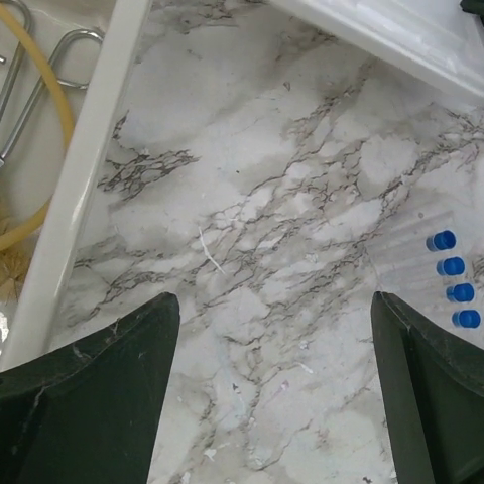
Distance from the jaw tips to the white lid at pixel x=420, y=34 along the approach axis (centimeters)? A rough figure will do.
24cm.

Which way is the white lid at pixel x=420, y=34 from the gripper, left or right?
Right.

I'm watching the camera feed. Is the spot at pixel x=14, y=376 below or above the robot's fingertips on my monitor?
Below.

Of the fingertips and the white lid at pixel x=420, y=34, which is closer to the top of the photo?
The white lid at pixel x=420, y=34.

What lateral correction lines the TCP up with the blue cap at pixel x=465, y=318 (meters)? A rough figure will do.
Right 0.12m.

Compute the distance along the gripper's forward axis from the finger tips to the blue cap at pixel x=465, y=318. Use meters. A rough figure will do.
0.07m.

